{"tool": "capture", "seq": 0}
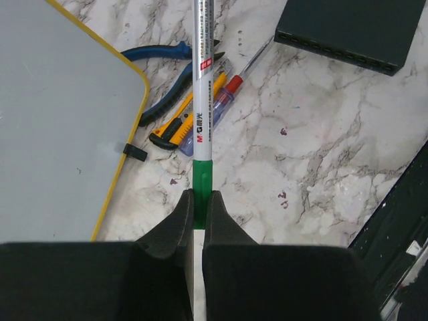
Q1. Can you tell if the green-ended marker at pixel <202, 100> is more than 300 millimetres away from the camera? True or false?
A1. False

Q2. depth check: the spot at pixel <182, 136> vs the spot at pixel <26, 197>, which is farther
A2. The spot at pixel <182, 136>

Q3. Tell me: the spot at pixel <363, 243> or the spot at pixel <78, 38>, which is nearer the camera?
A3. The spot at pixel <78, 38>

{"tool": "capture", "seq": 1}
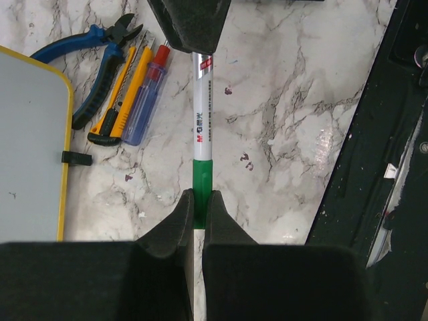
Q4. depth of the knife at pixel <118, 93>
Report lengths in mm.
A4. Roughly 303 millimetres

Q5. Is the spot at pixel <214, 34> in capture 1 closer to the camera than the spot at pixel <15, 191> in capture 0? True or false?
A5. True

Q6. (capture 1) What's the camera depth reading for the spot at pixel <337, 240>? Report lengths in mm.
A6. Roughly 273 millimetres

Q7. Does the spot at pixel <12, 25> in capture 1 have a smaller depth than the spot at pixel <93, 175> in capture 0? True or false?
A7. False

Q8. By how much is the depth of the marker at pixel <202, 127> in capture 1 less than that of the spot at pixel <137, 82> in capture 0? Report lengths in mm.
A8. 185 millimetres

